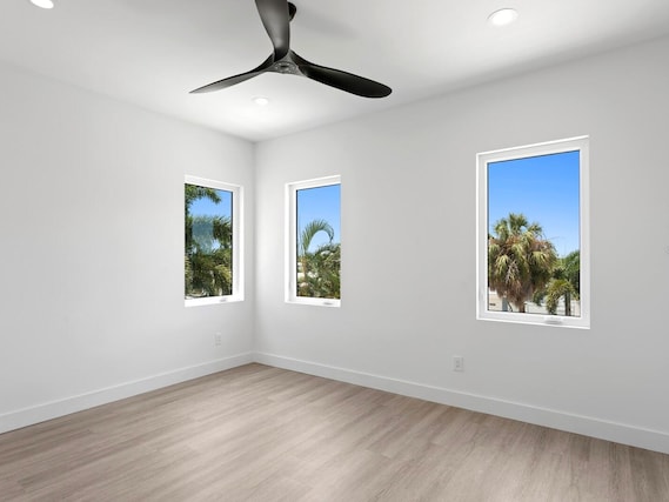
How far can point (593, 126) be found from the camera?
110 inches

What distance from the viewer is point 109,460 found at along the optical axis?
2.46 m

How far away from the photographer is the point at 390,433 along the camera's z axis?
2.84 metres

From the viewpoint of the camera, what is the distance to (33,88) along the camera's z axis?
9.94ft

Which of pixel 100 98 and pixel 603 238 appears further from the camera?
pixel 100 98

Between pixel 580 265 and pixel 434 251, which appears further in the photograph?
pixel 434 251

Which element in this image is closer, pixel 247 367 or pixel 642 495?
pixel 642 495

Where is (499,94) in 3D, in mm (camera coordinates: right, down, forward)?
(1308, -1243, 3180)

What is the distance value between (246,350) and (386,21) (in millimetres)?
3727

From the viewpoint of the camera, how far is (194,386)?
3.88 m

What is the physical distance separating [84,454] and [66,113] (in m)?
2.55

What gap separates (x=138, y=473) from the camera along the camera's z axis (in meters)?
2.31

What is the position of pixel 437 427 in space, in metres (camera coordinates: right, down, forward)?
(0.76, 1.30, 2.94)

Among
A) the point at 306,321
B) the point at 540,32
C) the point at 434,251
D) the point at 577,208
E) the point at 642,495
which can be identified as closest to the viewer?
the point at 642,495

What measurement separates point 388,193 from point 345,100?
92cm

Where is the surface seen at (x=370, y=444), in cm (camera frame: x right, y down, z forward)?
(24, 129, 266)

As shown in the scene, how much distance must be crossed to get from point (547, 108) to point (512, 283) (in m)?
1.36

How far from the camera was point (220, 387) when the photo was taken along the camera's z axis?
12.6ft

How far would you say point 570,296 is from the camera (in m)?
2.97

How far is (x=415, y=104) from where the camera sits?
11.8 feet

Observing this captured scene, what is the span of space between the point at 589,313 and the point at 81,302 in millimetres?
3911

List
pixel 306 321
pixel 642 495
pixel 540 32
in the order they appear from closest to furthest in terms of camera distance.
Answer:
pixel 642 495 < pixel 540 32 < pixel 306 321

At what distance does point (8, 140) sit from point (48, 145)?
0.25 m
